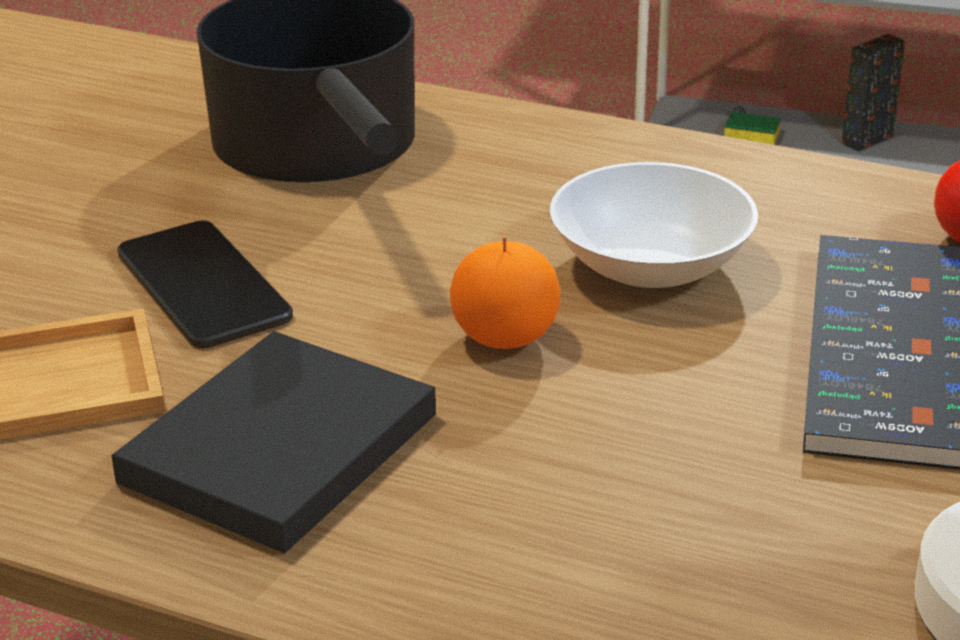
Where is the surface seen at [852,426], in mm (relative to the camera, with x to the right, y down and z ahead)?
(223, 64, 1044)

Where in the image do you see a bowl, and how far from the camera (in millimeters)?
(653, 222), 1269 millimeters

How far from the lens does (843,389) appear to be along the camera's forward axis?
3.533 ft

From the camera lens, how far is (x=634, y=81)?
3.21 metres

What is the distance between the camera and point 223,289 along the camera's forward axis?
1.20 metres

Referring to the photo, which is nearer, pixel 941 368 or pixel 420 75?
pixel 941 368

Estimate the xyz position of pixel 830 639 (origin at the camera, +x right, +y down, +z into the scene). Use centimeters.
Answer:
(18.3, 16.7, 91.1)

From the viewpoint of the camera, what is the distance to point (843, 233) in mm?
1269

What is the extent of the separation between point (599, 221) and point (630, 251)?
0.04 metres

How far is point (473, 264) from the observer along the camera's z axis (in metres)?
1.12

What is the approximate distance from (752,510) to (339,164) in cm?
48.8

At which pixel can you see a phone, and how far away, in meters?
(204, 284), 1.205 meters

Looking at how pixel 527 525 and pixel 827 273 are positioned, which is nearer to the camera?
pixel 527 525

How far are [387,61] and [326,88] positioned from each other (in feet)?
0.25

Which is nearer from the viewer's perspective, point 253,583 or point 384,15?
point 253,583

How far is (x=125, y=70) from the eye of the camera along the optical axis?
1526mm

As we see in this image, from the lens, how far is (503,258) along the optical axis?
3.661 feet

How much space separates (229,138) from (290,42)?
142 mm

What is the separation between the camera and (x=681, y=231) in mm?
1261
